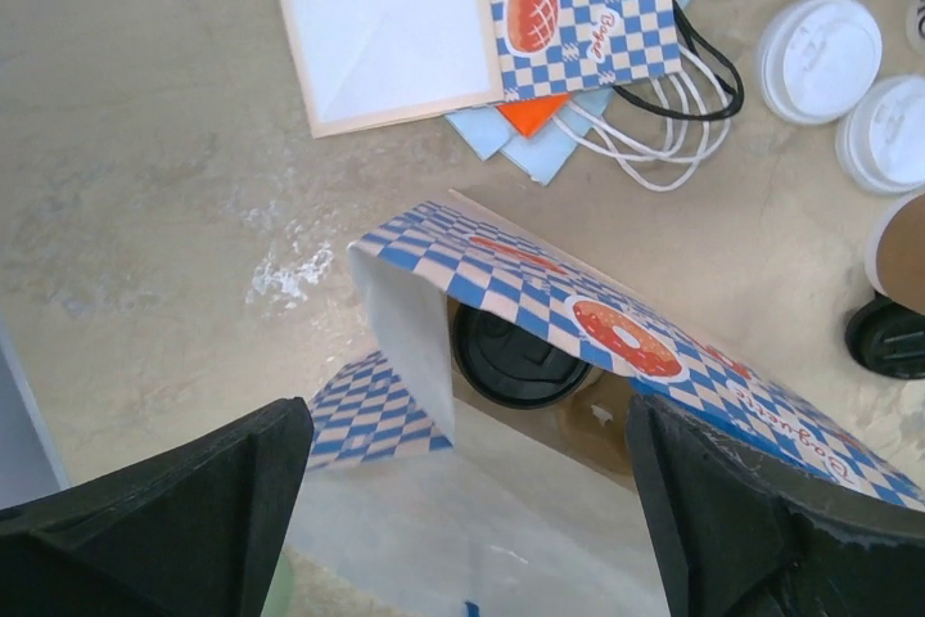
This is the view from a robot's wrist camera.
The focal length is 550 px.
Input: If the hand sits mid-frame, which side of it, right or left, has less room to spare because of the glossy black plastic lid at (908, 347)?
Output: Right.
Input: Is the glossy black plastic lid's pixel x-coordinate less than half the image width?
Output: No.
